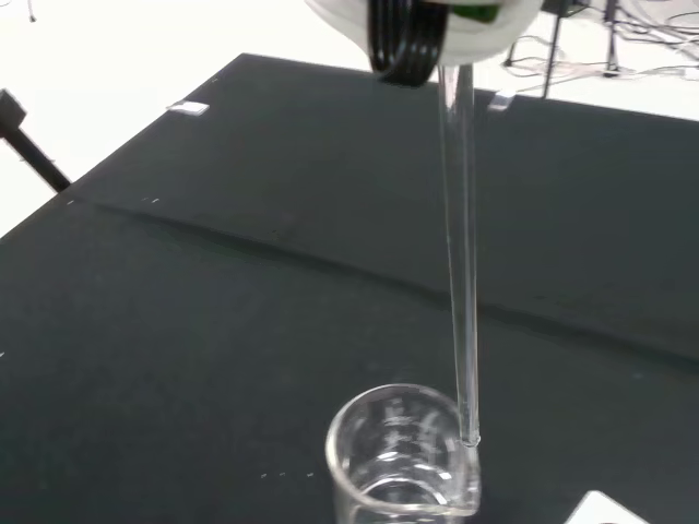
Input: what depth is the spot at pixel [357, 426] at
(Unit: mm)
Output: Around 346 millimetres.
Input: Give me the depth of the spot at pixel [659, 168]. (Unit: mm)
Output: The camera is 642 millimetres from the spot at pixel [659, 168].
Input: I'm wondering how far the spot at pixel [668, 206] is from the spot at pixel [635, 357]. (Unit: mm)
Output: I'd say 189 millimetres.
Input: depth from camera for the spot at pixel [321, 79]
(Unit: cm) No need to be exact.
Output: Roughly 81 centimetres from the viewpoint.
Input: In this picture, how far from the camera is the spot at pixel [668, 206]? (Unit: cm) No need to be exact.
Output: 60 centimetres, roughly.
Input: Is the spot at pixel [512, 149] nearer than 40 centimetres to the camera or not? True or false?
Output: false
